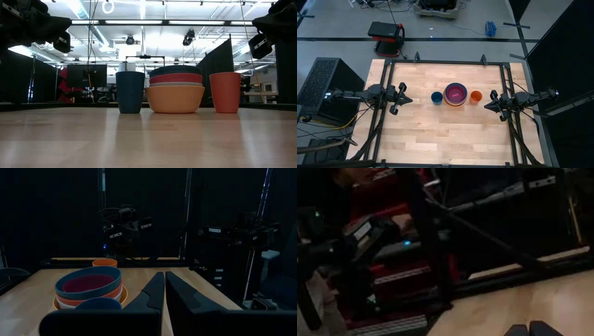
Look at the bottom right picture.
<question>How much distance separates the camera from point column 443, row 208?</question>
<answer>78.0 centimeters</answer>
<question>Give me the depth of point column 564, row 286.</question>
<answer>68.2 centimeters</answer>
<question>Depth estimate for point column 512, row 312, please.</question>
<answer>64.6 centimeters</answer>
<question>From the camera's point of view, which is nearer: point column 325, row 241 or point column 481, row 178?</question>
<answer>point column 325, row 241</answer>
<question>At what distance from the camera does point column 421, row 218 appear?</question>
<answer>79.2 centimeters</answer>
<question>Compute the depth of point column 316, row 243 in camera coordinates.</question>
<answer>80.7 centimeters</answer>
<question>How much distance lies between point column 443, row 208 and point column 481, row 178, point to point?</question>
<answer>60.9 centimeters</answer>
